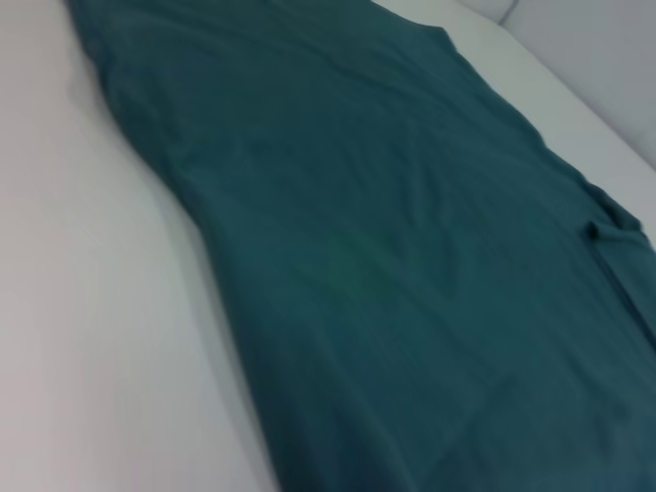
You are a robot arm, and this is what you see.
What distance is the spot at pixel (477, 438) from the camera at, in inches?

approx. 10.5 inches

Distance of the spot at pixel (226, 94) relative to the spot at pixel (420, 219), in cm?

approx. 14.4 centimeters

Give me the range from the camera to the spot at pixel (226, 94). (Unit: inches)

approx. 15.1 inches

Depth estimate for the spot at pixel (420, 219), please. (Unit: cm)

approx. 39.5 centimeters

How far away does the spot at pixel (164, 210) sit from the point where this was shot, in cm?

approx. 28.1 centimeters

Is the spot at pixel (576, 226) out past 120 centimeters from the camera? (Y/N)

N

